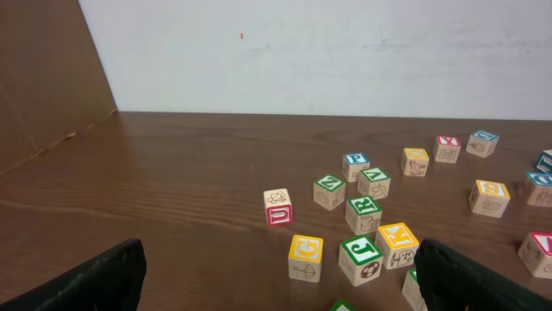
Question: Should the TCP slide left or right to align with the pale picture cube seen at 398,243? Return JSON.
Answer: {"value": "right"}

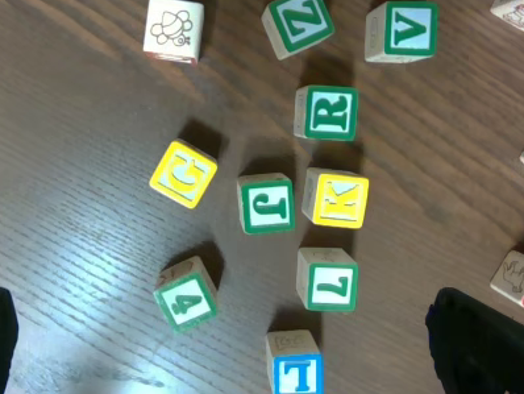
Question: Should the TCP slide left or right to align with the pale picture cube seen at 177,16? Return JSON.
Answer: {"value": "left"}

